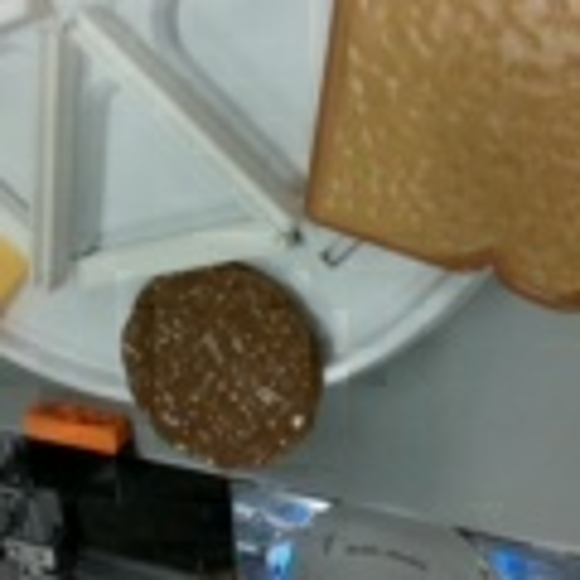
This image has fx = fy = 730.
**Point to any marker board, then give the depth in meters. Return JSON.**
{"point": null, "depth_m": null}

**Give a pixel on a patty, and its distance along the optical axis in meters. Return JSON.**
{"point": [224, 364], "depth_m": 0.240}

**please estimate depth for the surface at (219, 403)
(Unit: meters) Return JSON.**
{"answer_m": 0.244}

